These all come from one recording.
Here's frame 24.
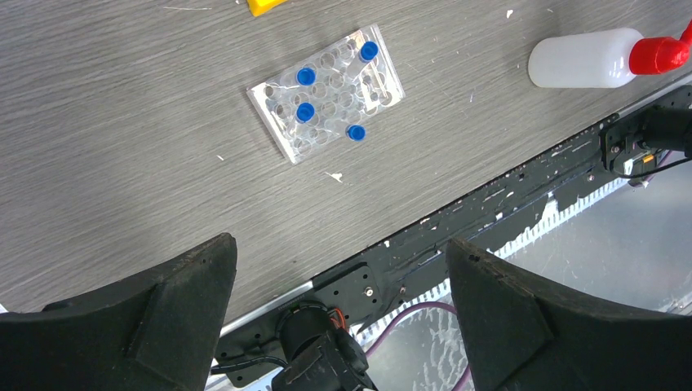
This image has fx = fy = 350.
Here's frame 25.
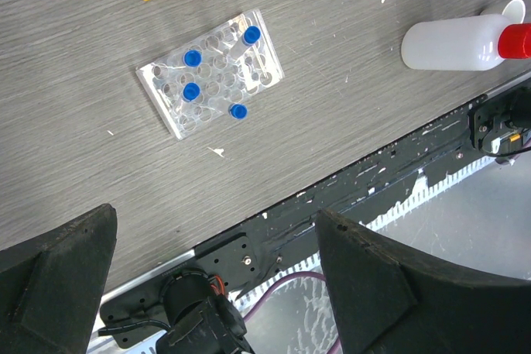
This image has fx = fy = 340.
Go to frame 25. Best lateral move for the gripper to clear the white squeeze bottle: left.
